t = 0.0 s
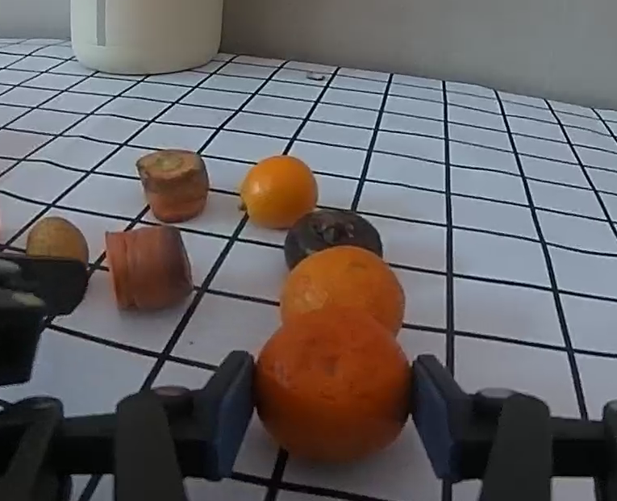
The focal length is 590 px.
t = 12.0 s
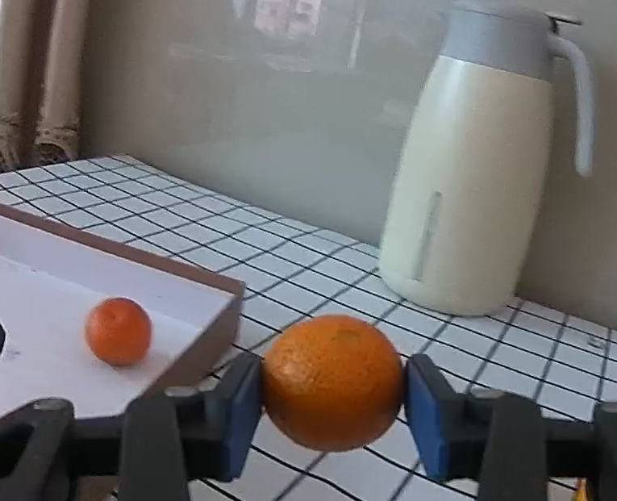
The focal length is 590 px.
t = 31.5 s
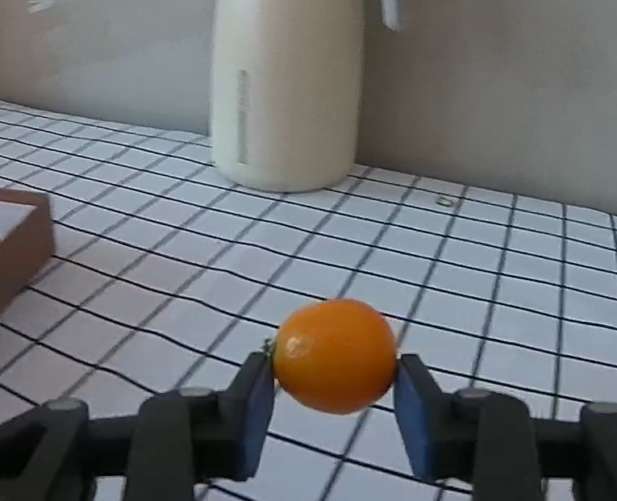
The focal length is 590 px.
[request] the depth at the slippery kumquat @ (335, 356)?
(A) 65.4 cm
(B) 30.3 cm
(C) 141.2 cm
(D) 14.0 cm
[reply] D
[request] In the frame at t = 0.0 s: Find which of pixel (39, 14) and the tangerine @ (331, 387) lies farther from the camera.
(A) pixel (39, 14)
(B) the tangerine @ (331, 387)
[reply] A
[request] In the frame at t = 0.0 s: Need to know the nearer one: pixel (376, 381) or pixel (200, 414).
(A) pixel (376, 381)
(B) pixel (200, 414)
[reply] B
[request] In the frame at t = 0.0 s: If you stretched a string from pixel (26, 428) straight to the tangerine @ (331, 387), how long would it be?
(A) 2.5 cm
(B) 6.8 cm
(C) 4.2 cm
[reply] B
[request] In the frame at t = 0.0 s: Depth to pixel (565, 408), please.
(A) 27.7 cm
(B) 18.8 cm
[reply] B
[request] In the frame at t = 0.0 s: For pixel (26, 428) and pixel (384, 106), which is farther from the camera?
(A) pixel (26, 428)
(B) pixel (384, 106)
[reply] B
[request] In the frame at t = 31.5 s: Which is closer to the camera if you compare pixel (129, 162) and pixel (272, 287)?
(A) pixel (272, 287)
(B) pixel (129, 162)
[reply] A
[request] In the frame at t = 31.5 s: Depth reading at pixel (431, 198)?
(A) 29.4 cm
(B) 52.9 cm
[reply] B
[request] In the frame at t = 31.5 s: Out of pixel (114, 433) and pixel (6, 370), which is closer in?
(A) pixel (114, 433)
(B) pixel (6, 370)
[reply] A
